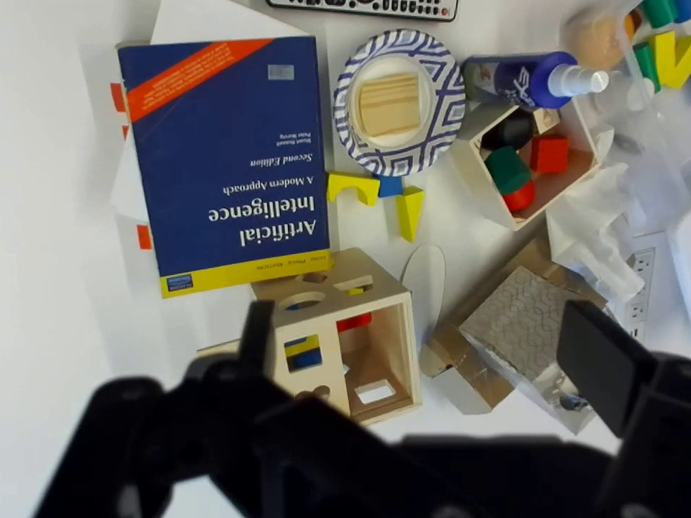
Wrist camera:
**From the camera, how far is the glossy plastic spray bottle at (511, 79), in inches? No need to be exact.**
Approximately 20 in.

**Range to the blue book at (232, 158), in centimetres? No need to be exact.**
The camera is 52 cm from the blue book at (232, 158).

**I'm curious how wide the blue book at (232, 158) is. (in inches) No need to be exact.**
roughly 7 in

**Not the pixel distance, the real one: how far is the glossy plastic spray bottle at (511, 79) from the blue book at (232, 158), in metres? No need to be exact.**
About 0.28 m apart.

